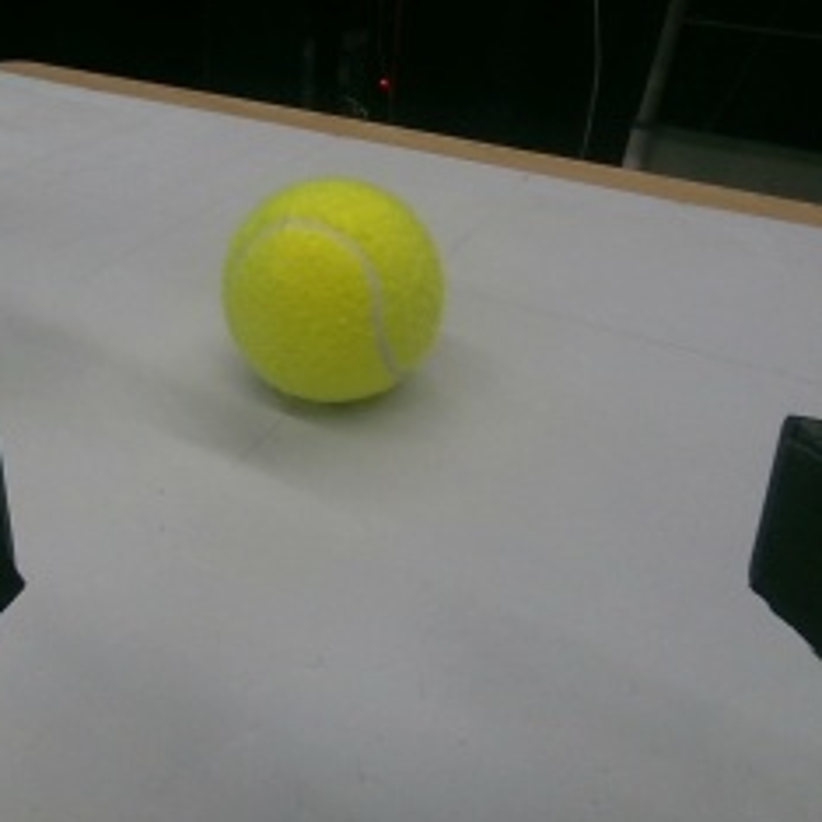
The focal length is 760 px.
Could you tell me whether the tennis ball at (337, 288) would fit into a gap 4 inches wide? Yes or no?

yes

